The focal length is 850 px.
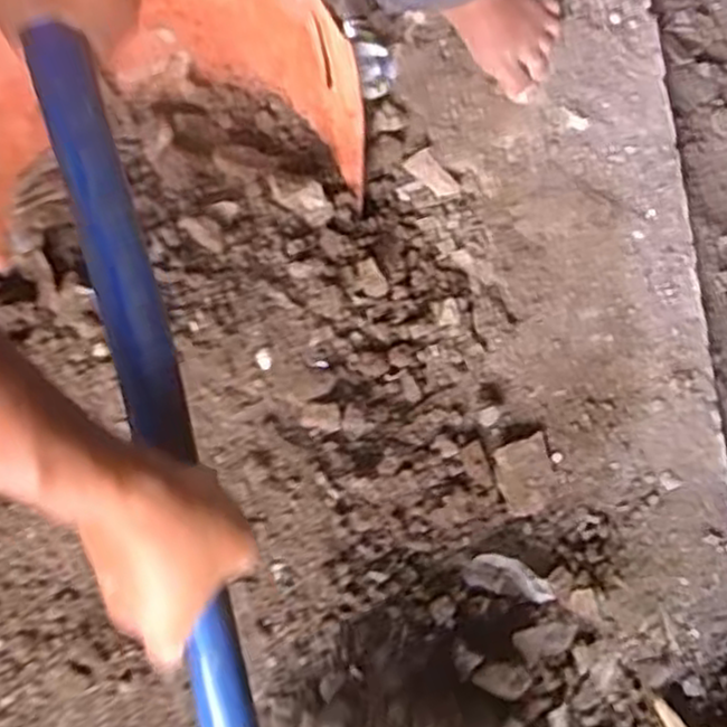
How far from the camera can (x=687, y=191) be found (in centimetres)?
84.5

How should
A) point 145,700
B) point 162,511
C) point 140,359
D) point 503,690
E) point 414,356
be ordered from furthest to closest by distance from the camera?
point 414,356, point 145,700, point 503,690, point 140,359, point 162,511

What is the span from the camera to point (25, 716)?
774mm

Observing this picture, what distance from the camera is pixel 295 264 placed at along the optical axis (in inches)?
32.70

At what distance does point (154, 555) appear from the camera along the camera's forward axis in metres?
0.41

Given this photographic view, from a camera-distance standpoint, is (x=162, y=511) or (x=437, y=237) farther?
(x=437, y=237)

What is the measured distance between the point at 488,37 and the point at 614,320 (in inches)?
11.78

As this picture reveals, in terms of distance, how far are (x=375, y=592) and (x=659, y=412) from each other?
1.008 ft

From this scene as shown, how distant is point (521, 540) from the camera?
787 mm

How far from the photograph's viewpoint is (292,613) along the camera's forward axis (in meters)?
0.77

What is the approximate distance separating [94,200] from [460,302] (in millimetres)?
486

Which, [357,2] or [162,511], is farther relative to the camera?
[357,2]

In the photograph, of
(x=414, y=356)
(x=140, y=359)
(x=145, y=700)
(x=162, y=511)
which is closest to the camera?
(x=162, y=511)

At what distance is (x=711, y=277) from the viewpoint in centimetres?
82.9

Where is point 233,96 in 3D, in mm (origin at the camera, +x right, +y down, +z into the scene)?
(-141, -288, 910)

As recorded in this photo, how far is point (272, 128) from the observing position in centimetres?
90.2

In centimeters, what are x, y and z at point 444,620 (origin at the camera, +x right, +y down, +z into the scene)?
(7.1, 22.4, 74.6)

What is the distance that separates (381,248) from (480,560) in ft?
1.07

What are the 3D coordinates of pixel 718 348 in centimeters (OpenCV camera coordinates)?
(34.2, -1.5, 82.5)

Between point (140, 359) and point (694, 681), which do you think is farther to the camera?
point (694, 681)

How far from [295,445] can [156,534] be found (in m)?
0.40

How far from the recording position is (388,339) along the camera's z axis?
852 millimetres

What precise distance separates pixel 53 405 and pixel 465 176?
60.7 centimetres
